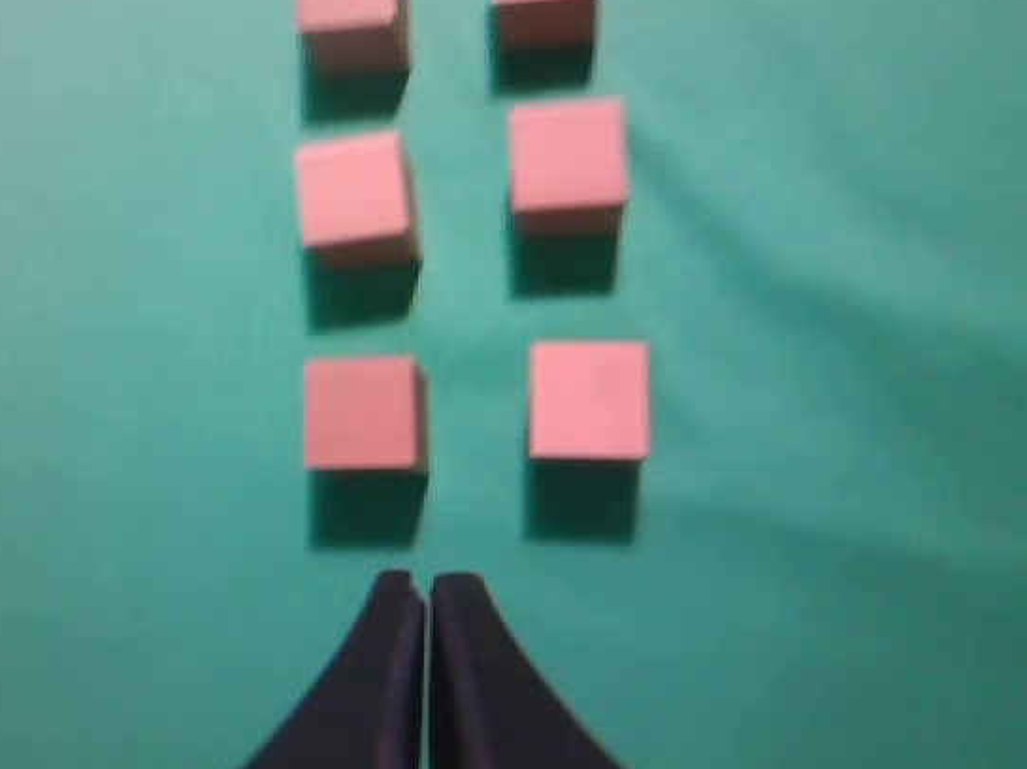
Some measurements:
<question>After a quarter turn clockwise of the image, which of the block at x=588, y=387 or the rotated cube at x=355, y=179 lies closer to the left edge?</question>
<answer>The block</answer>
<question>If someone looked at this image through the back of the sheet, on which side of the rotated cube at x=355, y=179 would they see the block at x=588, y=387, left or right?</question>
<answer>Left</answer>
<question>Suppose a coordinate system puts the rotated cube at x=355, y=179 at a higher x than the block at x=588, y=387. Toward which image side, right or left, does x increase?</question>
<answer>Left</answer>
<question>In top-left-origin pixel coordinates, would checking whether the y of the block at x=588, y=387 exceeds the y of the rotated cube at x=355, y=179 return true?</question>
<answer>Yes</answer>
